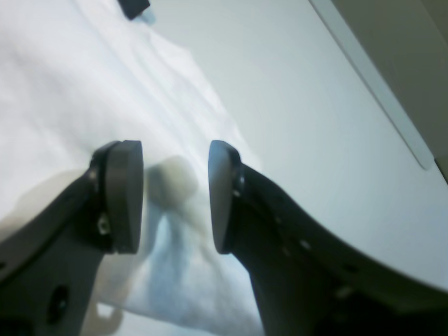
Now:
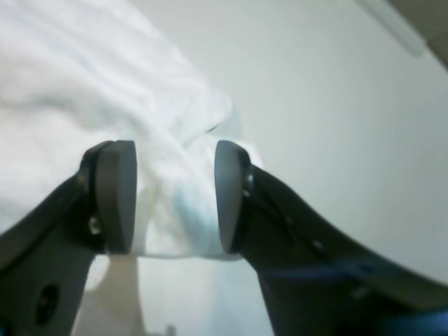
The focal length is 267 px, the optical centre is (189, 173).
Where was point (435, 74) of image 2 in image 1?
[437, 189]
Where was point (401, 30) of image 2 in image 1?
[415, 144]
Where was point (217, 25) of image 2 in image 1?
[272, 105]
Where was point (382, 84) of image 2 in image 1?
[395, 189]
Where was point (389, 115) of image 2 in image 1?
[397, 219]
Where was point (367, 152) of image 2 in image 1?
[375, 249]
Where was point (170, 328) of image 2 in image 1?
out of view
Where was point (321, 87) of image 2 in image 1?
[346, 180]
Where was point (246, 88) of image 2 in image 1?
[286, 167]
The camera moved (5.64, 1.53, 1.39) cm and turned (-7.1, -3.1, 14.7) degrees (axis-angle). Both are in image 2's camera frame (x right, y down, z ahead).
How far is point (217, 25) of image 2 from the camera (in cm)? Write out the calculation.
In image 1: (272, 105)
Lens distortion: small
Without the rotation = (272, 105) rotated by (7.1, 3.1, -14.7) degrees = (266, 45)
Parallax in x = 266 - 217 = 49 px
Pixels from centre = 266 - 189 = 77 px
Depth = (focal length * move right - pixels from centre * move ahead) / parallax = (267 * 5.64 - 77 * 1.39) / 49 = (1505.88 - 107.03) / 49 = 1398.85 / 49 = 28.5 cm
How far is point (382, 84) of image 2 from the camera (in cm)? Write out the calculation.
In image 1: (395, 189)
Lens distortion: small
Without the rotation = (395, 189) rotated by (7.1, 3.1, -14.7) degrees = (415, 98)
Parallax in x = 415 - 382 = 33 px
Pixels from centre = 415 - 189 = 226 px
Depth = (focal length * move right - pixels from centre * move ahead) / parallax = (267 * 5.64 - 226 * 1.39) / 33 = (1505.88 - 314.14) / 33 = 1191.74 / 33 = 36.1 cm
